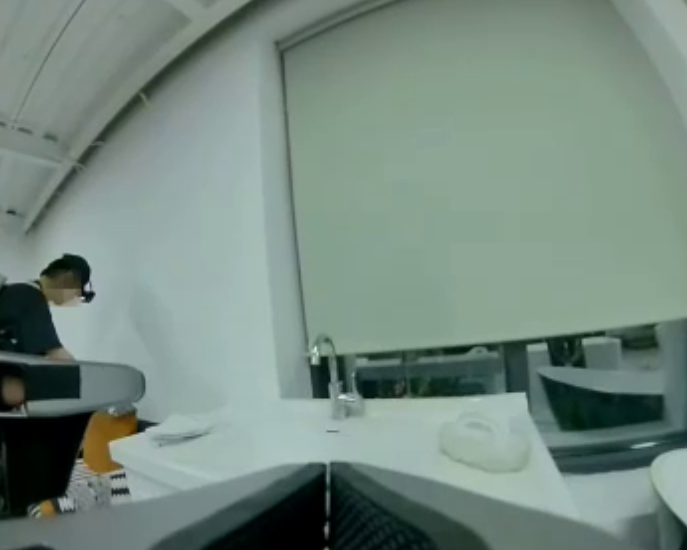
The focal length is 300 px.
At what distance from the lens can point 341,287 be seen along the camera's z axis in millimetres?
1128

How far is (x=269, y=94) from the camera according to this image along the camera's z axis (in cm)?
127.3

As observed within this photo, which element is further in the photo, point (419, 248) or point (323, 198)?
point (323, 198)

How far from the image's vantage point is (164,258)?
52.26 inches

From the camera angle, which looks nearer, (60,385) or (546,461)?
(60,385)

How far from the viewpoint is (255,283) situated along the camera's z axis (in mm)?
1072

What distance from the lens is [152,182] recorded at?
57.41 inches

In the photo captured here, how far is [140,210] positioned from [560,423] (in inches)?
101.45

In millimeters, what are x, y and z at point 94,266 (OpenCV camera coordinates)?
(-1684, -103, 1699)

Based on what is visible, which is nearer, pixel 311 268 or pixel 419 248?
pixel 419 248

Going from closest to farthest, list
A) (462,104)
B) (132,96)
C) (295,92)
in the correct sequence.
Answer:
1. (462,104)
2. (295,92)
3. (132,96)

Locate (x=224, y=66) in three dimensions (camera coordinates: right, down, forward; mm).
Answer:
(-591, -1074, 1340)

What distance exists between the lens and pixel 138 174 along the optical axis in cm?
154.6

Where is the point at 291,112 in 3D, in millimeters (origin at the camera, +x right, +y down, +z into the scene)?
(-235, -762, 1332)

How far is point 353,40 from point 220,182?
2.951ft

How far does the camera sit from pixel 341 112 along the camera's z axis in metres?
1.222

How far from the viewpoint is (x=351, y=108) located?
47.39 inches

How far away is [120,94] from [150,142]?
0.501 meters

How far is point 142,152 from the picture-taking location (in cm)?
156.2

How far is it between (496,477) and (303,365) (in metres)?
0.852

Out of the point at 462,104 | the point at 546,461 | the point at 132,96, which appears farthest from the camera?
the point at 132,96

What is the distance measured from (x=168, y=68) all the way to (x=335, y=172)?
1.474 meters

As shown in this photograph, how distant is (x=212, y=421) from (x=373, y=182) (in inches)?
39.41
